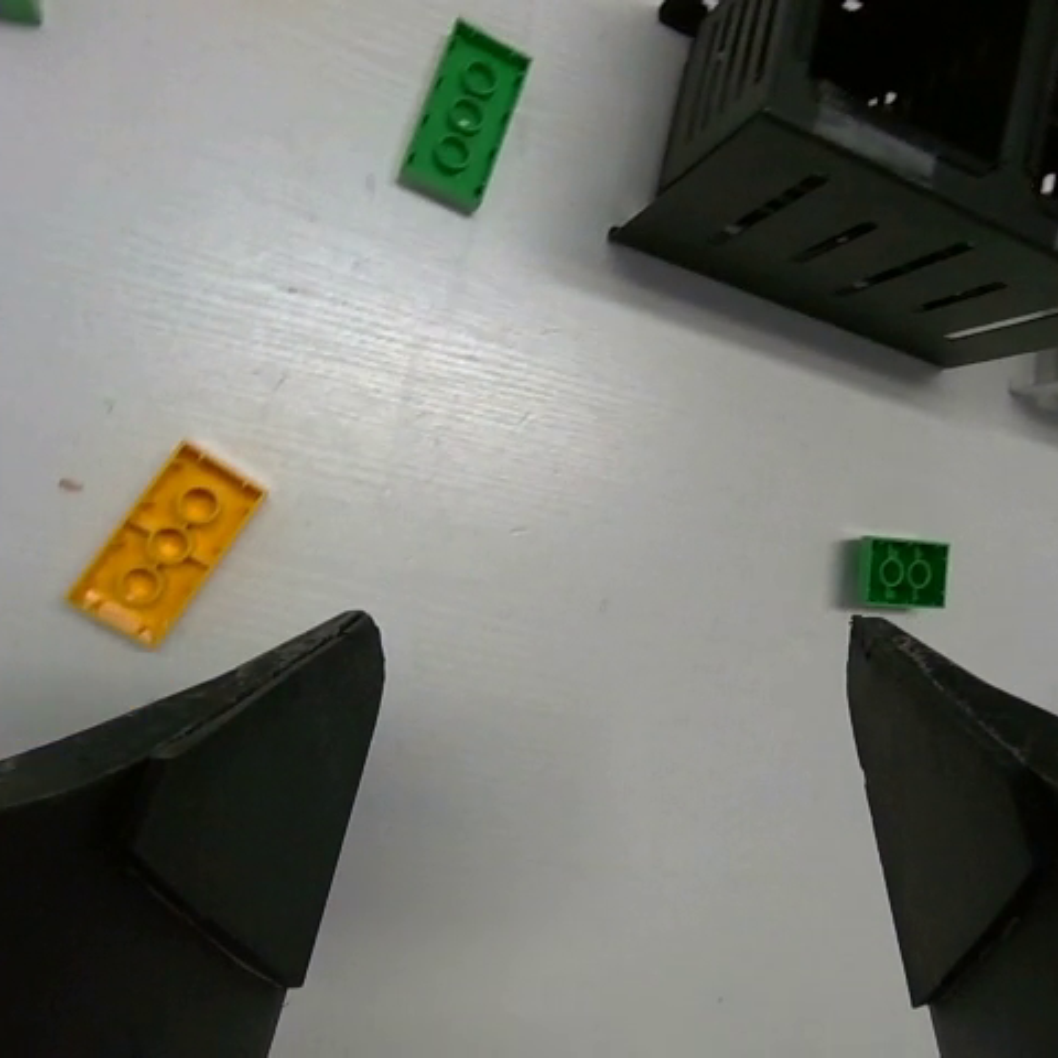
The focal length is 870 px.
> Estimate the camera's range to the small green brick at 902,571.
Roughly 40.4 cm from the viewpoint.
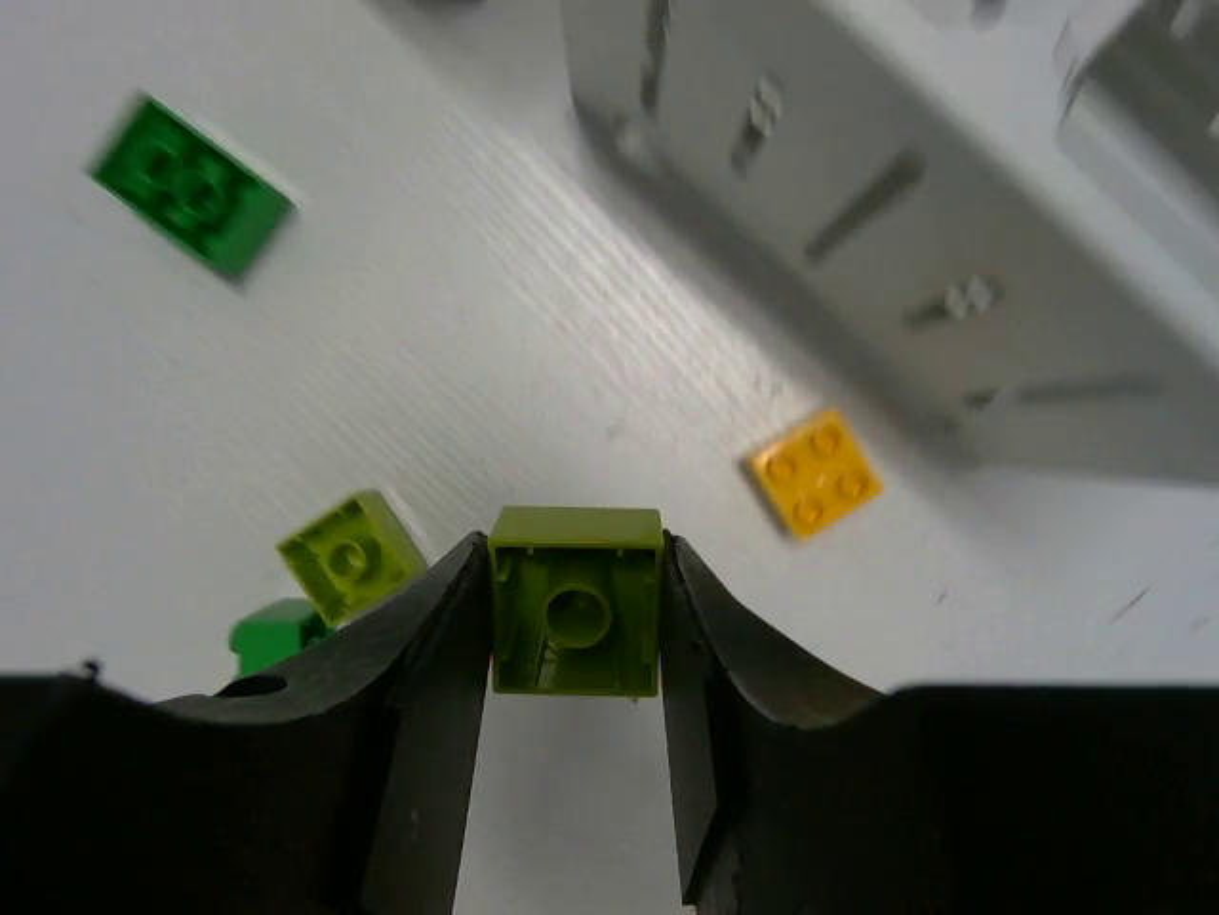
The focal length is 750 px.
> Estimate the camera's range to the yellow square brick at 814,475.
Roughly 23.5 cm from the viewpoint.
